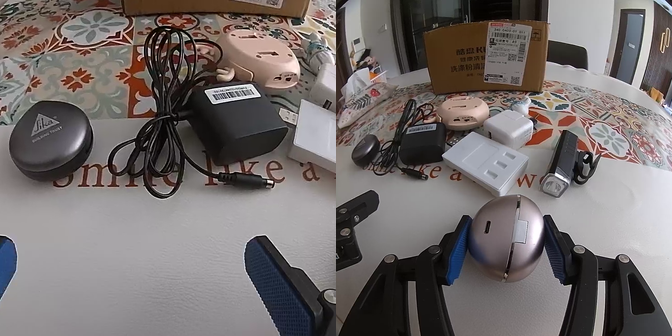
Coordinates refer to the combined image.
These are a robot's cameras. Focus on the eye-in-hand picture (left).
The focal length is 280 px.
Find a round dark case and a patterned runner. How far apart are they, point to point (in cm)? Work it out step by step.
Round dark case: pixel (51, 140), depth ≈ 15.9 cm
Patterned runner: pixel (43, 68), depth ≈ 25.1 cm
Difference across the image ≈ 8.5 cm
Depth difference = 25.1 - 15.9 = 9.2 cm
Distance = sqrt(difference across the image^2 + depth difference^2) = sqrt(8.5^2 + 9.2^2) = 12.5 cm
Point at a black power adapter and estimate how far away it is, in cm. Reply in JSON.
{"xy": [238, 127], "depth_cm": 14.6}
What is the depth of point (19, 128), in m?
0.17
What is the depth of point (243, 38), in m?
0.19
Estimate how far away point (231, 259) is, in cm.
13.3
